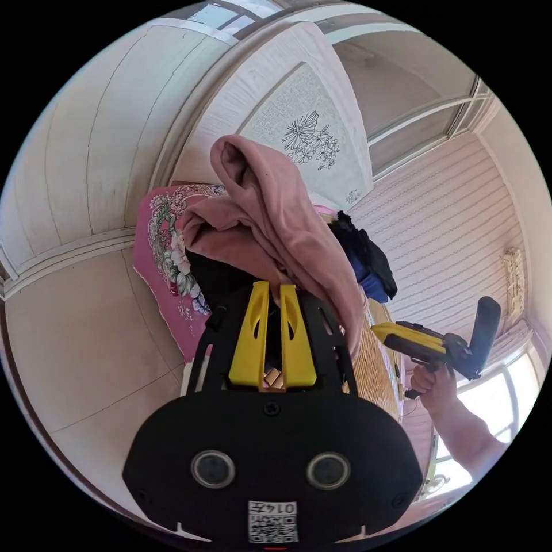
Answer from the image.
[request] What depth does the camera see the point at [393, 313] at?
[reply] 2.103 meters
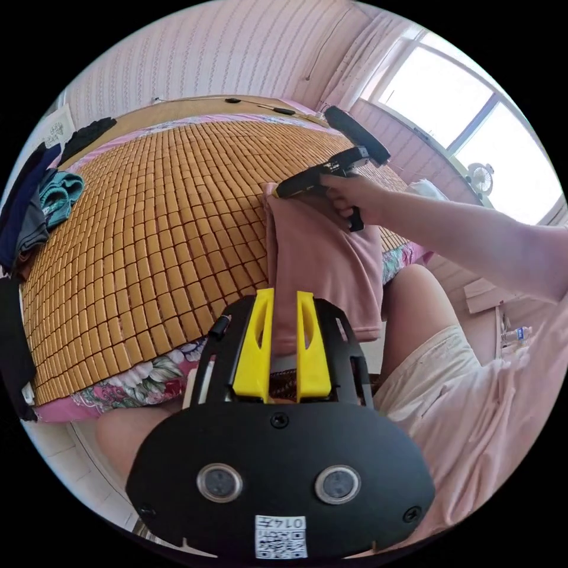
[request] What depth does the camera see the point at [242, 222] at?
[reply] 0.327 meters
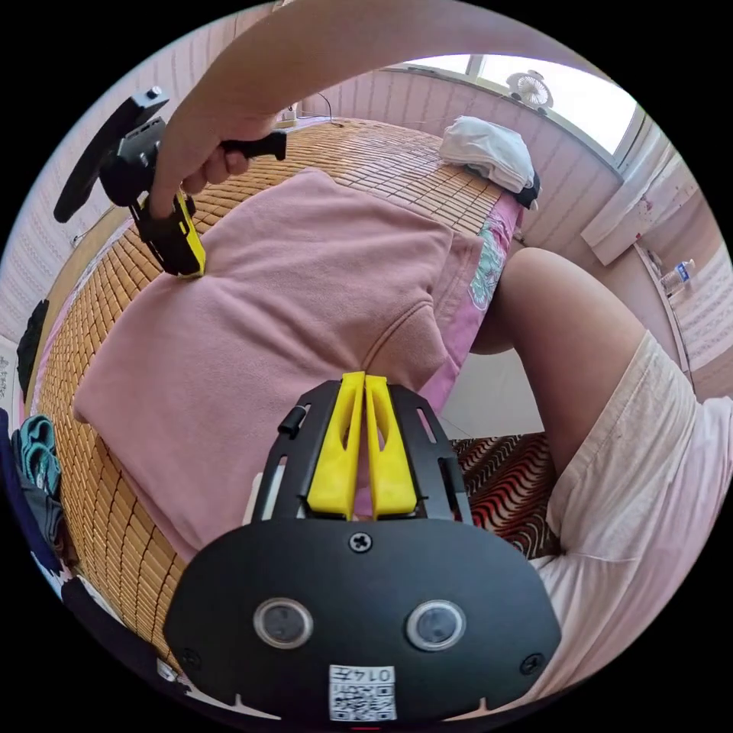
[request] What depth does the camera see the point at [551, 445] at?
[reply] 0.242 meters
